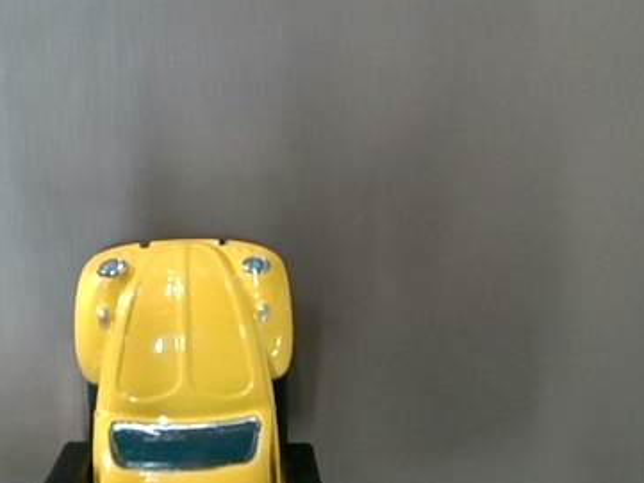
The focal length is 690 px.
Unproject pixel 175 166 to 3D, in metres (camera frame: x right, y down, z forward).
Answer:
(-0.034, -0.018, 0.159)

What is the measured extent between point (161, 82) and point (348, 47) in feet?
0.147

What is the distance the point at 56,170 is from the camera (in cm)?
15.4

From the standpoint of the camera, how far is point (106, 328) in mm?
139

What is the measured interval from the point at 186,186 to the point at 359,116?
4.4cm

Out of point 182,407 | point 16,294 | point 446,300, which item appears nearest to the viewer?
point 182,407

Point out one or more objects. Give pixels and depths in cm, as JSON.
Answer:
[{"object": "yellow beetle car", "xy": [184, 409], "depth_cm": 13.3}]

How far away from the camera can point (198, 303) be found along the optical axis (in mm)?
139

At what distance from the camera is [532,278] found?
179 millimetres

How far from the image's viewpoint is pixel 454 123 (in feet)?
0.560

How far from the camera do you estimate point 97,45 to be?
15.2 centimetres

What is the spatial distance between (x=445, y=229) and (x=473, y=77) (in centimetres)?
3.7

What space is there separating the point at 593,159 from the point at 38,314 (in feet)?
0.457

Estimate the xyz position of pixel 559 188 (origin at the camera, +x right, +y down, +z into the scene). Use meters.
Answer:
(0.057, -0.013, 0.178)

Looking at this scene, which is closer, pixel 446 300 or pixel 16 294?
pixel 16 294

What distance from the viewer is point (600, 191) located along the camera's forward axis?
7.07 inches

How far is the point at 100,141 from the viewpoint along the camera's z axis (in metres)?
0.155

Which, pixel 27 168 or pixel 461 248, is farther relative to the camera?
pixel 461 248
